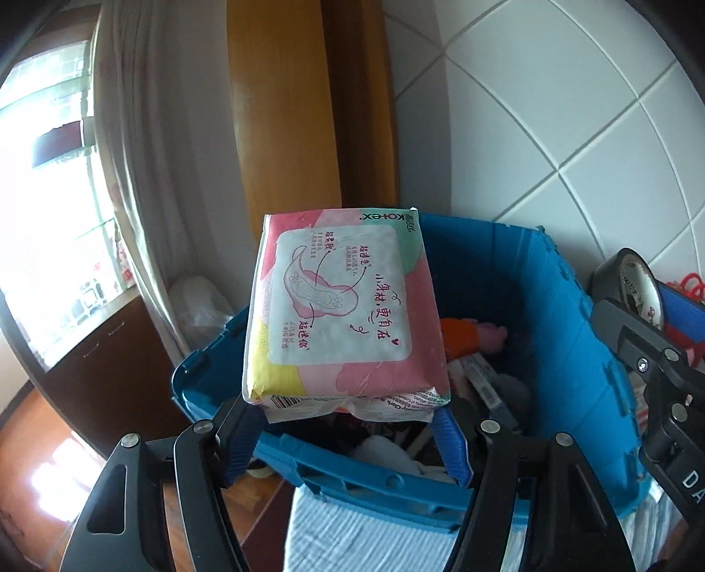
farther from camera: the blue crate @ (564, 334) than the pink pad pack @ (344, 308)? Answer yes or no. Yes
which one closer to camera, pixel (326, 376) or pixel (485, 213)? pixel (326, 376)
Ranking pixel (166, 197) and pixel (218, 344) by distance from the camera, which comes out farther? pixel (166, 197)
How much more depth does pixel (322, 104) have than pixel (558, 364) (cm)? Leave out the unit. 22.4
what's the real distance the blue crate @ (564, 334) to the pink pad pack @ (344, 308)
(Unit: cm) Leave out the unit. 34.6
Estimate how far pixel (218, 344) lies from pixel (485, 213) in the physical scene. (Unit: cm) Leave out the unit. 66.9
